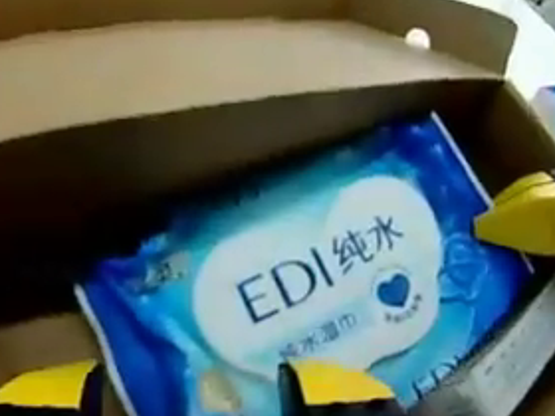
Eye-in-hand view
The distance from the camera to the shoe box at 201,84 is 5.5 in.
The difference in camera distance, the spot at 296,60 minus the white carton at 498,371, is 1.5 in.
The blue wipes pack at 308,292 lies at roughly 6.3 in from the camera.
The range from the camera to the spot at 108,262 is 5.9 in.
Seen from the camera, the spot at 508,288 lies at a depth of 6.9 in.
When the spot at 328,230 and the spot at 508,139 are compared by camera distance, the farther is the spot at 508,139.
